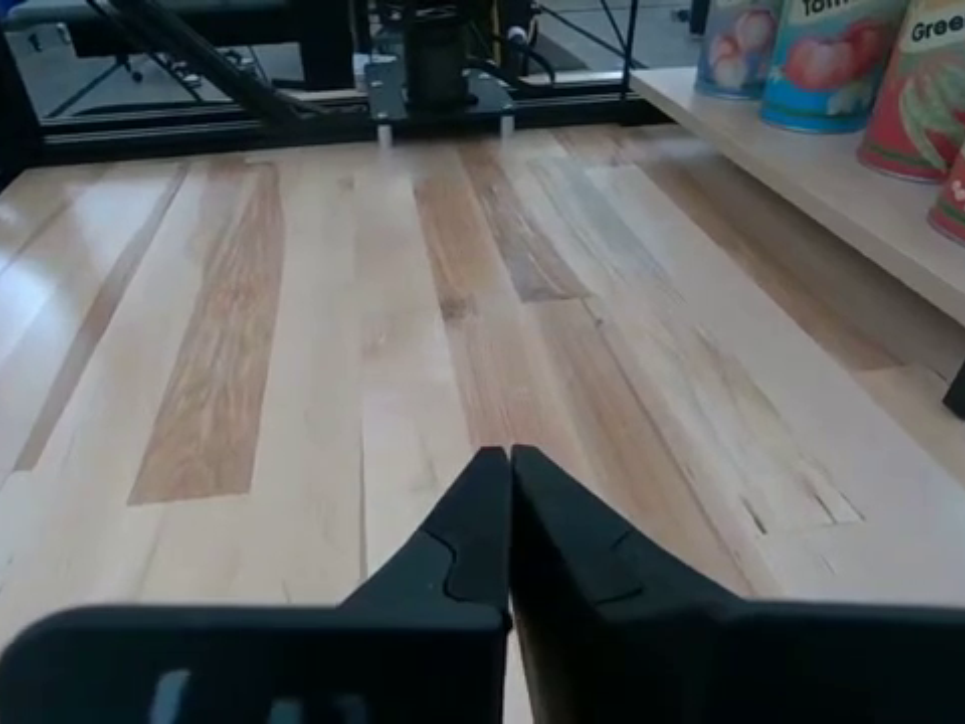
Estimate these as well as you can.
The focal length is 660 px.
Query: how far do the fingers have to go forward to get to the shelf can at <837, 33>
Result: 13.2 inches
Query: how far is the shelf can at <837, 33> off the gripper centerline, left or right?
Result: Right 8.9 inches
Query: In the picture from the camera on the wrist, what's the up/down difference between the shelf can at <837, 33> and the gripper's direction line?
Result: Up 4.2 inches
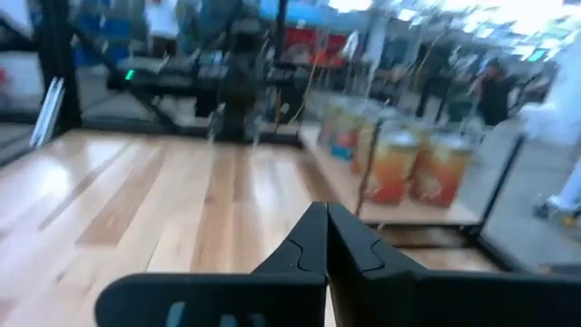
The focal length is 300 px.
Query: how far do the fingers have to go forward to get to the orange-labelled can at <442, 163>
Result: 11.8 inches
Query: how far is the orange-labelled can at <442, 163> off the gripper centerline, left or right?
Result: Right 8.0 inches
